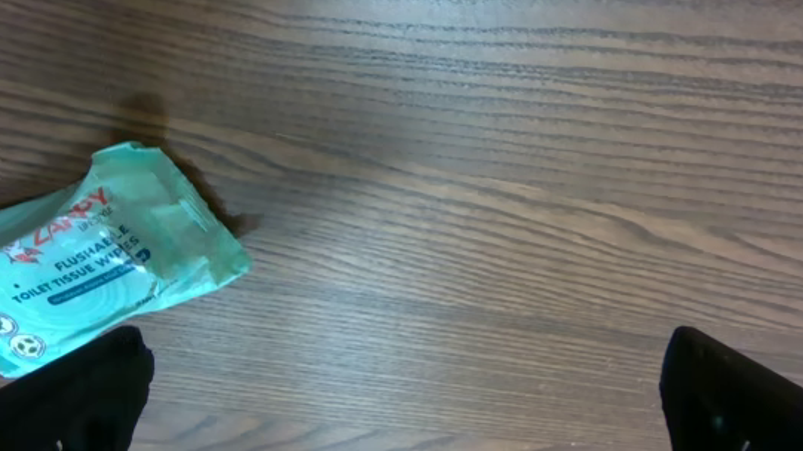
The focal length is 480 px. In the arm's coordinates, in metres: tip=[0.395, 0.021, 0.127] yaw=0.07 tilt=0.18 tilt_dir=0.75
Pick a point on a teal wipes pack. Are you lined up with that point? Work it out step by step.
Teal wipes pack: at (71, 258)
Going straight down, the gripper lands at: (341, 160)
Offset right in the picture ≈ -0.106 m
Offset up in the picture ≈ -0.027 m
Picture right, in the arm's axes = (cos(yaw), sin(yaw)) = (cos(0.07), sin(0.07)) = (0.998, 0.070)
Picture up, in the arm's axes = (-sin(yaw), cos(yaw)) = (-0.070, 0.998)
Move = offset right × picture right + offset up × picture up = -0.106 × (0.998, 0.070) + (-0.027) × (-0.070, 0.998) = (-0.104, -0.034) m
Target = tip + move = (0.395, 0.021) + (-0.104, -0.034) = (0.291, -0.013) m
Length of the move = √((-0.104)² + (-0.034)²) = 0.109 m
Lined up (within 0.02 m)? 0.109 ≥ 0.02, so no
